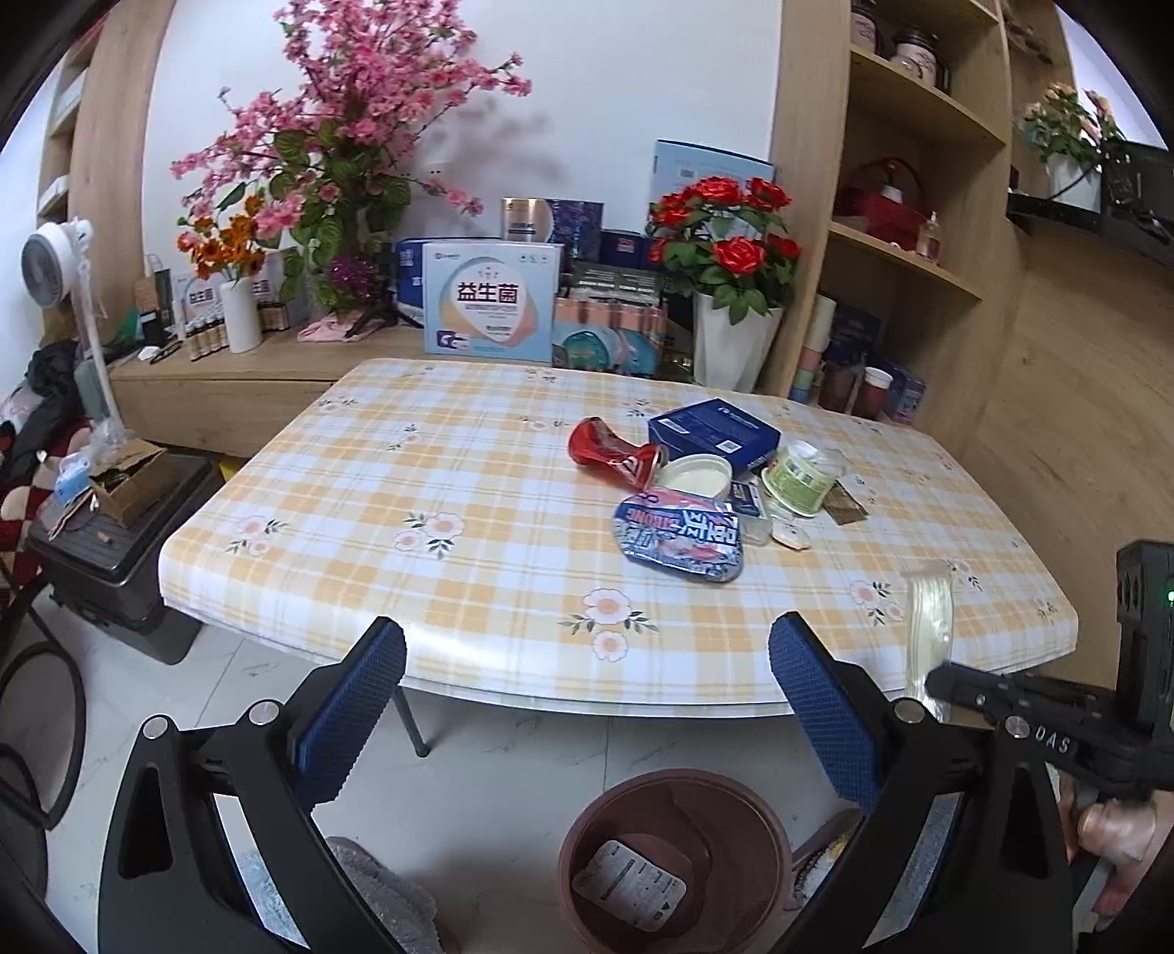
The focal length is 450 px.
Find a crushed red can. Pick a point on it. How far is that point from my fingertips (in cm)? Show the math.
Where the fingertips would meet: at (583, 605), depth ≈ 13.1 cm
Crushed red can: at (593, 445), depth ≈ 47.6 cm
Forward = object depth − fingertip depth = 47.6 − 13.1 = 34.5 cm
Right of the fingertips ≈ 1.0 cm
Down from the fingertips ≈ -7.9 cm
Straight-line distance = √(forward² + right² + down²) = √(34.5² + 1.0² + (-7.9)²) = 35.4 cm
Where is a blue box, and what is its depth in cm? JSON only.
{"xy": [719, 428], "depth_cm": 55.8}
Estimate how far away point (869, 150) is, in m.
0.694
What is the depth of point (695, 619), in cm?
35.4
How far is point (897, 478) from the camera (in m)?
0.598
